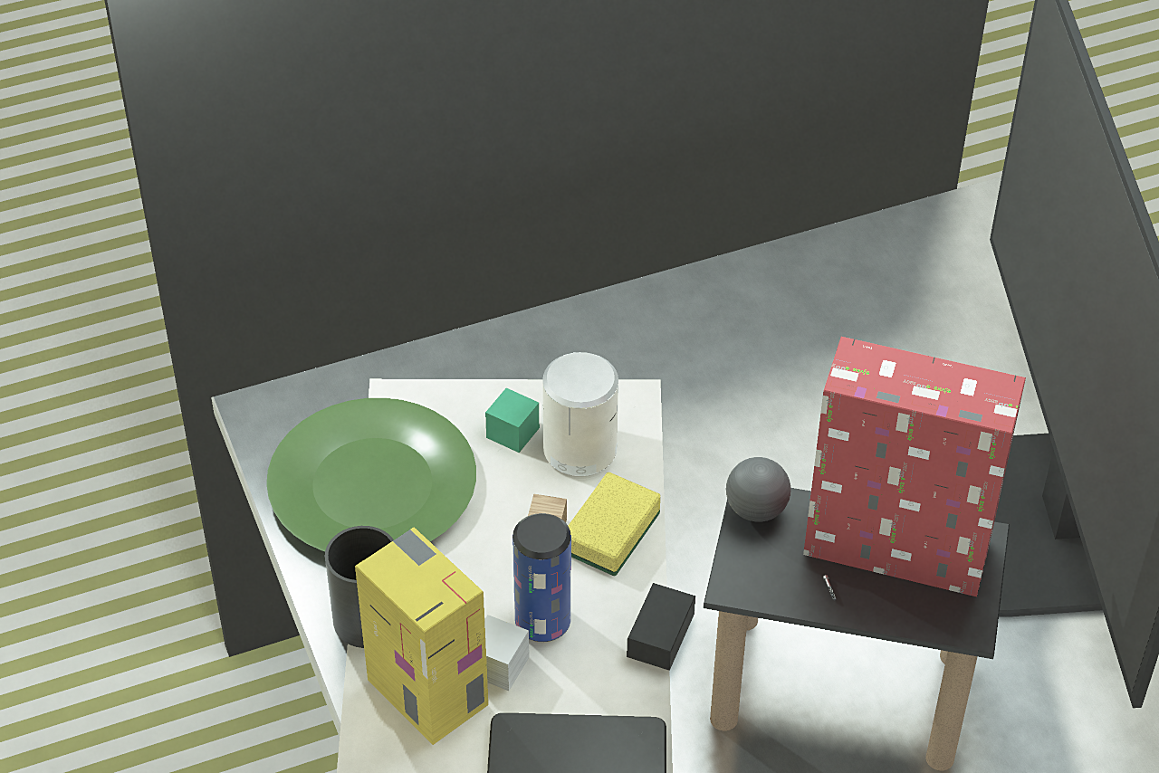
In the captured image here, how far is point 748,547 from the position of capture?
1.995 metres

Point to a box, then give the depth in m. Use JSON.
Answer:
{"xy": [910, 464], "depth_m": 1.864}

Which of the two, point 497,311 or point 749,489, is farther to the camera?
point 497,311

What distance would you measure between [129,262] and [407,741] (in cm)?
154.1

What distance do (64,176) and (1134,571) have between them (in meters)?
2.117

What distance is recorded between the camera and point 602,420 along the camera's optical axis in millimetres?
2236

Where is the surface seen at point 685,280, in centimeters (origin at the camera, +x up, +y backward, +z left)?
(11.5, -248.1, -11.5)

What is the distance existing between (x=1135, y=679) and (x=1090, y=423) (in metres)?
0.235

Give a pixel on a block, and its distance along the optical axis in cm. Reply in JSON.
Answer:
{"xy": [512, 420], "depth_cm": 229.0}

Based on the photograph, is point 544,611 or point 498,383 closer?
point 544,611

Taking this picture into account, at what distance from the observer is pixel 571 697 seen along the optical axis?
211.3cm

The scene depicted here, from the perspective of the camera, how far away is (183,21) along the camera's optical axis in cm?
221.9

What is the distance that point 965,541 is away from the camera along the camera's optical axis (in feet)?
6.271

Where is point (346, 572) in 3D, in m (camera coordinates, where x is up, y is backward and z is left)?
(-0.175, -2.156, 0.219)

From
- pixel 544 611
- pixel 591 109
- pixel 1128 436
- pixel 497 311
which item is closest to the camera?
pixel 1128 436

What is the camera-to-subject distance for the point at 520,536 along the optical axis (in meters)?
2.069

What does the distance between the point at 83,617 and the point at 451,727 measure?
3.465 feet

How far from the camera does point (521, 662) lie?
212.3 centimetres

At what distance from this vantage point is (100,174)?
11.716 feet
